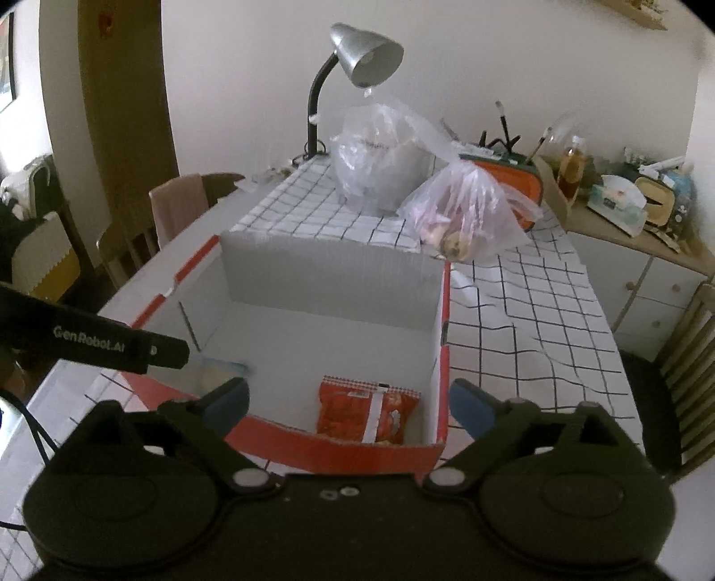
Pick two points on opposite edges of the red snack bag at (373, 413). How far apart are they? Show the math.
True size ≈ 8.2 cm
Edges: (321, 406), (408, 418)
Size in the image = sqrt((408 - 321)^2 + (418 - 406)^2) = 88 px
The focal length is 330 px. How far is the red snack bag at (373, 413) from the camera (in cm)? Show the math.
Distance = focal length * true size / size in the image = 330 * 8.2 / 88 = 30.7 cm
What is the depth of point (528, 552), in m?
0.034
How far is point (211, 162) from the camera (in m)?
1.083
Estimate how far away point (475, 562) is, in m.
0.035
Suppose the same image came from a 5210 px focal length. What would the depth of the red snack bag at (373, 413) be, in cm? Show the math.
Distance = focal length * true size / size in the image = 5210 * 8.2 / 88 = 485.5 cm
